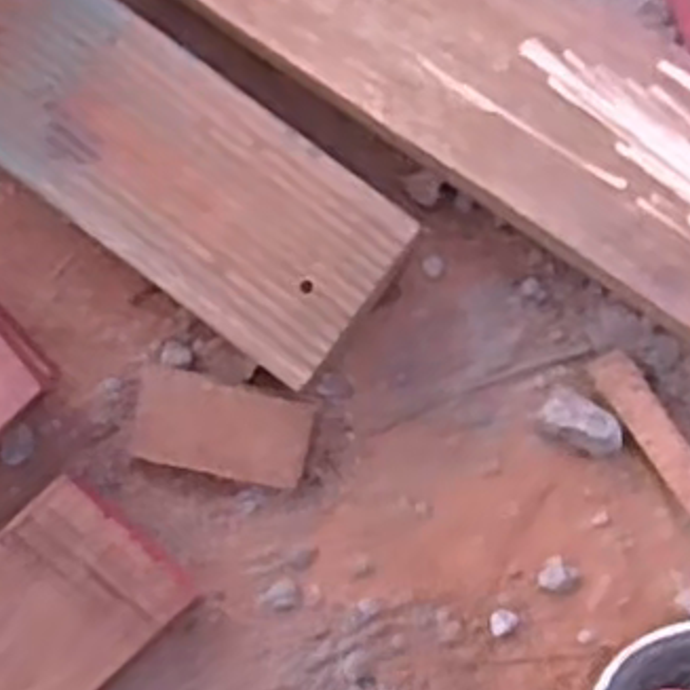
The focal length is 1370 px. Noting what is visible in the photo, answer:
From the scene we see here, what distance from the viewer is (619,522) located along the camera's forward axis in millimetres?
496

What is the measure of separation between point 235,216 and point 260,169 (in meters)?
0.017

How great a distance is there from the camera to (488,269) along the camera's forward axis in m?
0.498

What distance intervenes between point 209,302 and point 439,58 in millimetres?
109

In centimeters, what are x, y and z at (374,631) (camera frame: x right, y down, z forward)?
(1.0, 10.4, 50.1)

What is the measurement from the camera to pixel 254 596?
20.00 inches

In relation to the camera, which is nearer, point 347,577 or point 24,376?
point 24,376

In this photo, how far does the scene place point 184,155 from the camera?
1.491 ft

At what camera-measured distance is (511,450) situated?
499 millimetres

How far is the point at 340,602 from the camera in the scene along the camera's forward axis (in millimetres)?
501

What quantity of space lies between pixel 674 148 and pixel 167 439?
0.655 feet

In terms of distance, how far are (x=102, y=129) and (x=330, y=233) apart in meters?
0.085

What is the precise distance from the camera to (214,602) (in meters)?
0.507

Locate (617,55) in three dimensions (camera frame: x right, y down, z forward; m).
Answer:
(0.086, -0.092, 0.444)

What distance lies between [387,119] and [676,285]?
4.15 inches

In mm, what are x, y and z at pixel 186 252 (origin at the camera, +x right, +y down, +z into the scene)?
(-53, -31, 455)

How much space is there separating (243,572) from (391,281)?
0.397ft

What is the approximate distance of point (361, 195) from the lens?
0.450 metres

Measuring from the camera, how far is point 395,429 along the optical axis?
503 millimetres
